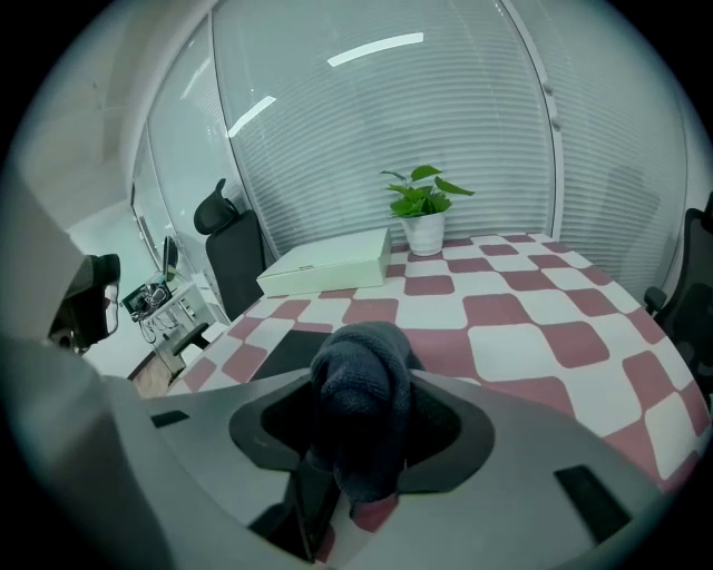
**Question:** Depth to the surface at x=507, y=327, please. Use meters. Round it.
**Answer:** 0.15

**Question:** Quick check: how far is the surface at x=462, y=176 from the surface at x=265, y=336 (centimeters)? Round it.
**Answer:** 61

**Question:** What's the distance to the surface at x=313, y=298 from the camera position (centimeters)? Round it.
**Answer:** 34

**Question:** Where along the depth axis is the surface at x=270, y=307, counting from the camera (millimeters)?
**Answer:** 360

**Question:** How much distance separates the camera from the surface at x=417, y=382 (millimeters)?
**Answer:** 79

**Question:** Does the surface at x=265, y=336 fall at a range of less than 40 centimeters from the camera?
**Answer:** Yes.

